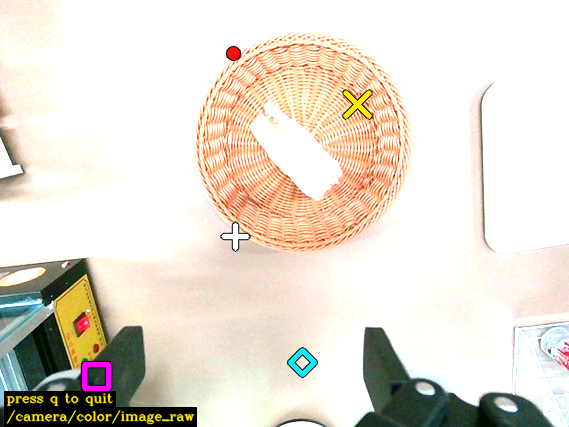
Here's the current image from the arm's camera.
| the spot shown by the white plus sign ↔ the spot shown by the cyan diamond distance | 25.8 cm. |
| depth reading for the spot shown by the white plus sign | 59.2 cm. |
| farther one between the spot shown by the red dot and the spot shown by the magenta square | The spot shown by the red dot. |
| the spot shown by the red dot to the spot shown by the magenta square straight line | 49.1 cm. |
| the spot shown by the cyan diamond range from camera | 65.5 cm. |
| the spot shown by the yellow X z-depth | 52.6 cm. |
